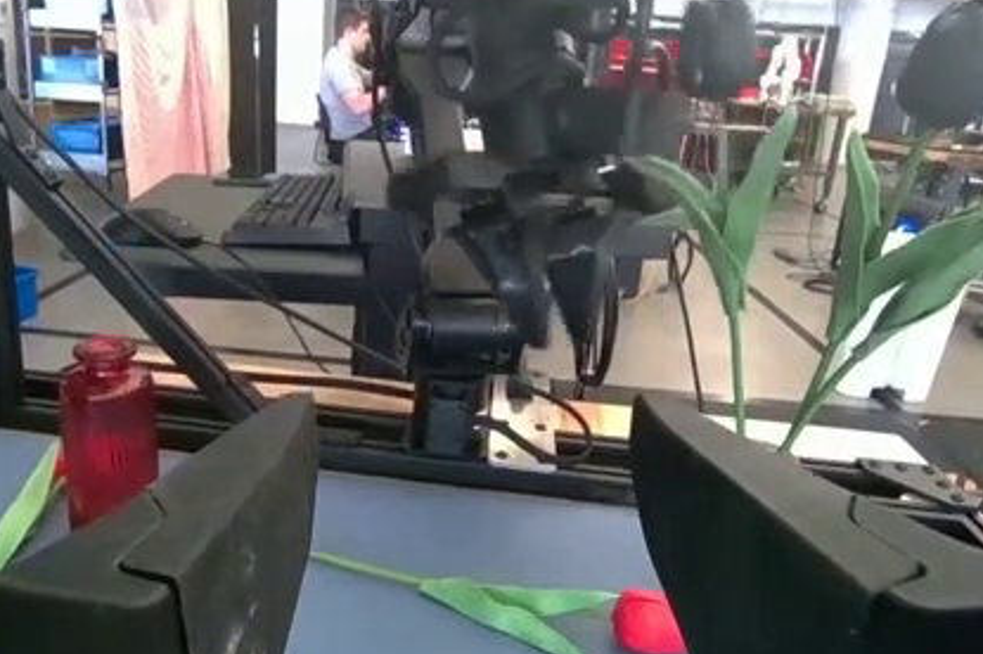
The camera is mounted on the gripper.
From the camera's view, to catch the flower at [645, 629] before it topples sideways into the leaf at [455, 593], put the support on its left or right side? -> left
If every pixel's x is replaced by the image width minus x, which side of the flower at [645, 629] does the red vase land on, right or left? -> right
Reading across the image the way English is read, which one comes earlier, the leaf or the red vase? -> the red vase
